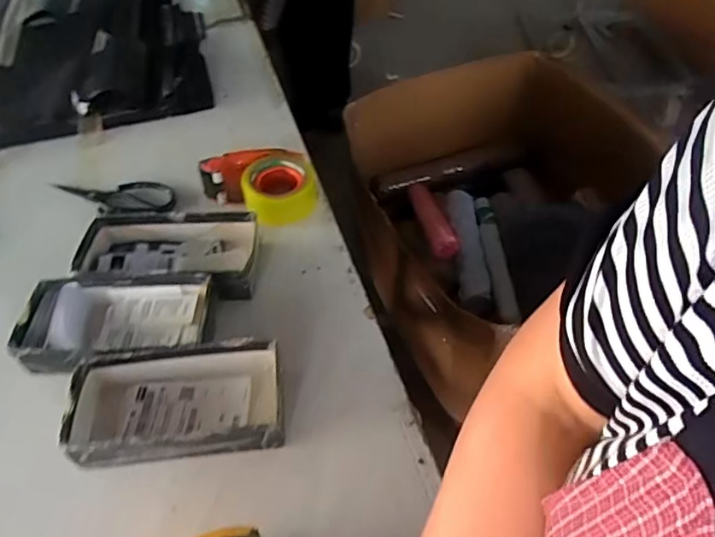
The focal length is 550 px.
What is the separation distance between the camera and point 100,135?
996 millimetres

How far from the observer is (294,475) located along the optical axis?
564mm

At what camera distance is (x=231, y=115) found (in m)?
1.039

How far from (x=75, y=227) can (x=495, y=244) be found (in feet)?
3.334

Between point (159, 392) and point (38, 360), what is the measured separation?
0.479 feet

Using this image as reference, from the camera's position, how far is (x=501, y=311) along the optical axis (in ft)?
4.545

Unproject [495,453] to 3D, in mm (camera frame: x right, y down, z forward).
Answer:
(88, 119, 353)

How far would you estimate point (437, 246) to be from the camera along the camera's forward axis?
1.484m

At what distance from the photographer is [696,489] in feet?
0.642

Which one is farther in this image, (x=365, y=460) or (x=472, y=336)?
(x=472, y=336)

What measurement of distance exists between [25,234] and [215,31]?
0.720m

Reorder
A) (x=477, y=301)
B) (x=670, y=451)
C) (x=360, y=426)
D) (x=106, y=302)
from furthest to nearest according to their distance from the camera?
(x=477, y=301), (x=106, y=302), (x=360, y=426), (x=670, y=451)

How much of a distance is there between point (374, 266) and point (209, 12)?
0.768 meters

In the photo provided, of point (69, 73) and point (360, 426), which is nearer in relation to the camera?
point (360, 426)

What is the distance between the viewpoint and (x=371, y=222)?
1312 mm

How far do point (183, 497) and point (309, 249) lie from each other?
363mm

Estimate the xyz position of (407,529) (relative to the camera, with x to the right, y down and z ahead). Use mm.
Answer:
(48, 251, 529)

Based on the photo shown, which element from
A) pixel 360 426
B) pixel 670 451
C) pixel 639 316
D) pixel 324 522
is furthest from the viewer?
pixel 360 426

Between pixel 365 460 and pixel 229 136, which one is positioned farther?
pixel 229 136

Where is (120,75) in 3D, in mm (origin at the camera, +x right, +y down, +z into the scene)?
(-504, -409, 1167)

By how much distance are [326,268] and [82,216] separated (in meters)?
0.390

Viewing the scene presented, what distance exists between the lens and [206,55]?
1.223 meters

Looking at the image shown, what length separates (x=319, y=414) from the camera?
60.5 centimetres
